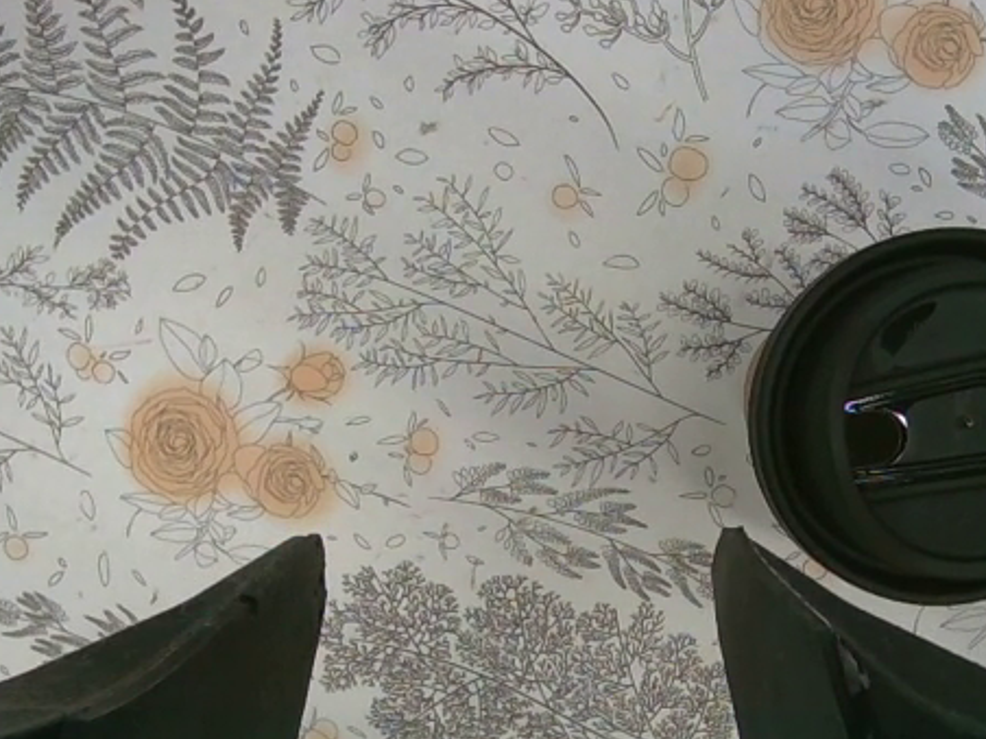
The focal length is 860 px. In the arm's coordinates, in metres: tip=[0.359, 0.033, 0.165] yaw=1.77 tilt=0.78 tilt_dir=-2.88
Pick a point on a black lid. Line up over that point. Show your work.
Black lid: pixel (945, 402)
Spot straight below the gripper: (549, 461)
Error right in the image ~ 0.093 m
Error up in the image ~ 0.025 m
Image right, in the arm's axes = (cos(yaw), sin(yaw)) = (cos(1.77), sin(1.77)) = (-0.198, 0.980)
Image up, in the arm's axes = (-sin(yaw), cos(yaw)) = (-0.980, -0.198)
Move = error right * image right + error up * image up = 0.093 * (-0.198, 0.980) + 0.025 * (-0.980, -0.198) = (-0.043, 0.086) m
Target = tip + move = (0.359, 0.033) + (-0.043, 0.086) = (0.316, 0.119) m
Distance to move = sqrt((-0.043)**2 + 0.086**2) = 0.096 m
Lined up already (within 0.02 m)? 0.096 >= 0.02, so no
